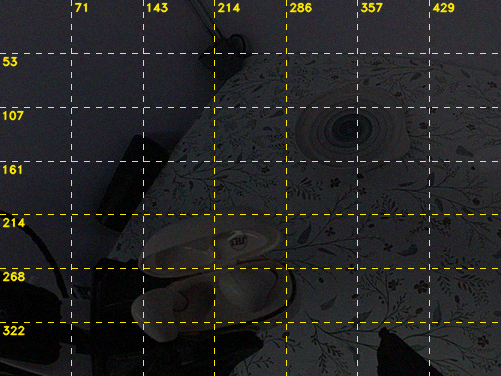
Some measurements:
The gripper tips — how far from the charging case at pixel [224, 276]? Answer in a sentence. I'd put it at 3.4 centimeters.
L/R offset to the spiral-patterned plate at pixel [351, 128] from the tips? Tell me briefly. 12.5 centimeters to the right, approximately.
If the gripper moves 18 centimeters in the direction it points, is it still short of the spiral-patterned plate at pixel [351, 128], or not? yes
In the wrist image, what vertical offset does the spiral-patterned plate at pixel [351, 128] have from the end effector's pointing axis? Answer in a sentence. Nudge it 0.5 centimeters up.
